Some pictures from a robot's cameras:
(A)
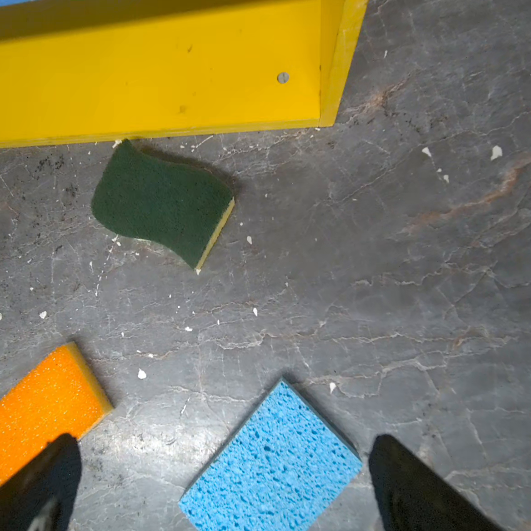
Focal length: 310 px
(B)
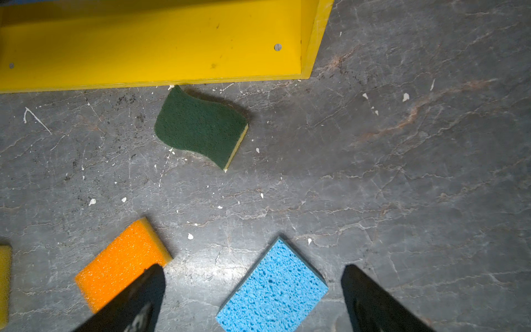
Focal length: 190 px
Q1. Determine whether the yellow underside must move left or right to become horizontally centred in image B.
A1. Right

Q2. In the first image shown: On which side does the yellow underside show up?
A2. Left

